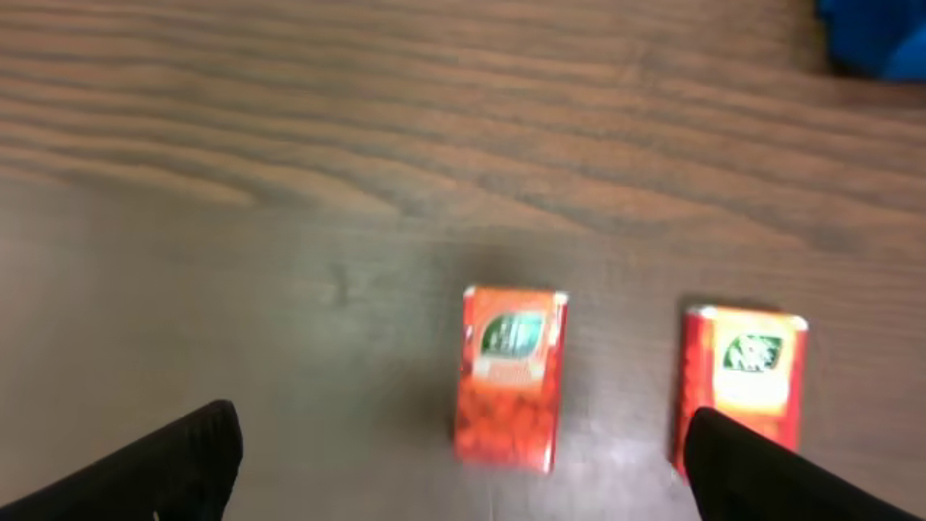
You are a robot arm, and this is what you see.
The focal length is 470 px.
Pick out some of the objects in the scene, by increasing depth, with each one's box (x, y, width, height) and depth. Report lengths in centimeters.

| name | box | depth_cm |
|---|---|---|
| orange tic tac box | [674, 305, 133, 170] | 16.6 |
| orange tic tac box | [454, 287, 113, 186] | 16.8 |

